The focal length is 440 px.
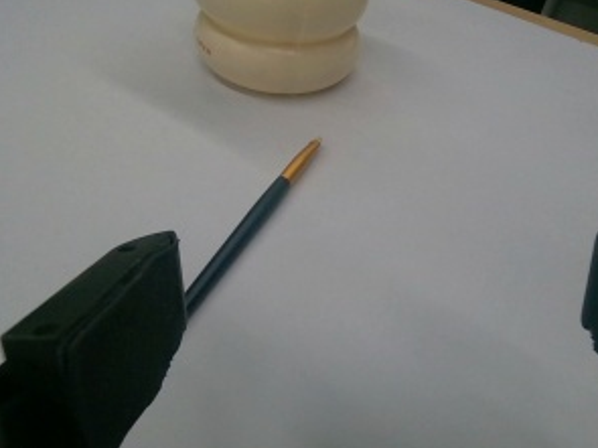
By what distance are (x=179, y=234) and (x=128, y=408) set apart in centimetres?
12.2

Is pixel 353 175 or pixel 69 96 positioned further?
pixel 69 96

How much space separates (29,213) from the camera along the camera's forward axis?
193 mm

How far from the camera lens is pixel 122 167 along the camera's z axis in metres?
0.22

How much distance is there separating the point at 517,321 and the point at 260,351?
4.04 inches

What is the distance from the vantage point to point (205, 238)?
0.19 m

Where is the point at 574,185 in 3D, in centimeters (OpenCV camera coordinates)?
(15.5, -2.2, 23.2)

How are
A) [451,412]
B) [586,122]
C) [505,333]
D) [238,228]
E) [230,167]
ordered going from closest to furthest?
[451,412], [505,333], [238,228], [230,167], [586,122]

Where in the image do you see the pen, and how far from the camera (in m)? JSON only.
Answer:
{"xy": [254, 217], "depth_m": 0.194}

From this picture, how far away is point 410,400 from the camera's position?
0.15 meters

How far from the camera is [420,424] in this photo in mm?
141

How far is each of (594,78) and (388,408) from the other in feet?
1.07

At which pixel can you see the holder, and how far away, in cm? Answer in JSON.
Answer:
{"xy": [280, 31], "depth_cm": 23.5}

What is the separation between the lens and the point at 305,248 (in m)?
0.19

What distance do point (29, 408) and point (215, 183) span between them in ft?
0.52

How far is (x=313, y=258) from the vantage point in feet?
0.61

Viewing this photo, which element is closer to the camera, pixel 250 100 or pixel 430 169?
pixel 430 169

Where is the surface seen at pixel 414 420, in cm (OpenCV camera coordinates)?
(3.8, 6.5, 14.2)

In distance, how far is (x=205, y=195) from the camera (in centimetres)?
20.6
